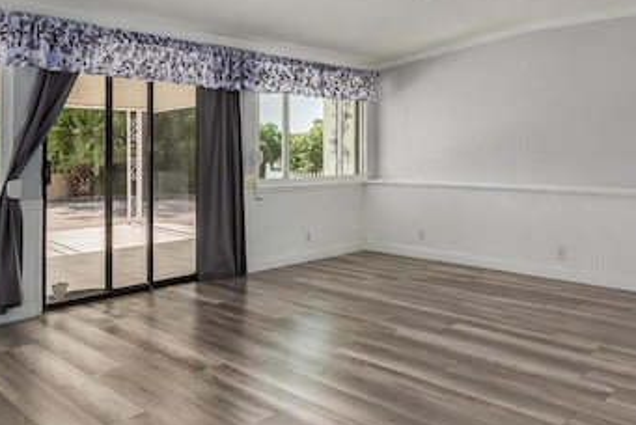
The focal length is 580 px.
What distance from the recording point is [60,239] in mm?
4844

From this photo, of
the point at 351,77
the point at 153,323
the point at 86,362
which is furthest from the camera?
the point at 351,77

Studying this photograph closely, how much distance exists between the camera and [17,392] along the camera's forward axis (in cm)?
315

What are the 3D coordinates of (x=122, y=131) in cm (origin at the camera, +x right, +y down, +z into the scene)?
(-175, -74, 507)

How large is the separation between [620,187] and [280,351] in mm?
3662

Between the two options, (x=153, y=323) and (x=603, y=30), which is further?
(x=603, y=30)

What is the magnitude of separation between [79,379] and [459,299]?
9.97 feet

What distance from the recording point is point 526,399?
3065mm

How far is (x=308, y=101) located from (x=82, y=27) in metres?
2.83

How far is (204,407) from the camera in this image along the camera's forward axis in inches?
117

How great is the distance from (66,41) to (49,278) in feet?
6.42

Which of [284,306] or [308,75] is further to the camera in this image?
[308,75]

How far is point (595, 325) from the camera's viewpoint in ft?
14.1

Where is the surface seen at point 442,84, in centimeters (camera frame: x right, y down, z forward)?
(145, -150, 660)

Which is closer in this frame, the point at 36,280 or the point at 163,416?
the point at 163,416

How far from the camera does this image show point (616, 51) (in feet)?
17.5

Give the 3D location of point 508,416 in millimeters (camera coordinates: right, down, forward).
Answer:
(900, 951, 2888)

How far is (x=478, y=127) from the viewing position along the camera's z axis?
6356 mm

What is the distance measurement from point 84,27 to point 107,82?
59cm

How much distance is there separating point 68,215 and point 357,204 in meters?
3.51

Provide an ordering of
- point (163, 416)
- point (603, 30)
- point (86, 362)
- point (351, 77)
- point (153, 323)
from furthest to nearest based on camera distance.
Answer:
point (351, 77) > point (603, 30) > point (153, 323) > point (86, 362) > point (163, 416)

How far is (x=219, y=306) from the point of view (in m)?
4.79

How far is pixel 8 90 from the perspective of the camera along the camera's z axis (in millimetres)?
4210
